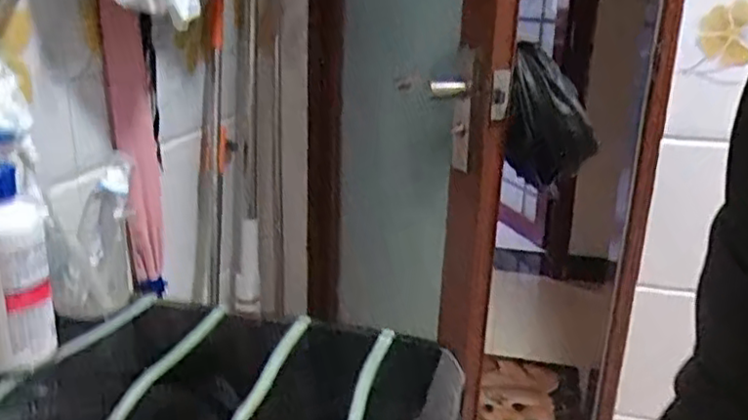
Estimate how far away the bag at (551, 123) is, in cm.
84.0
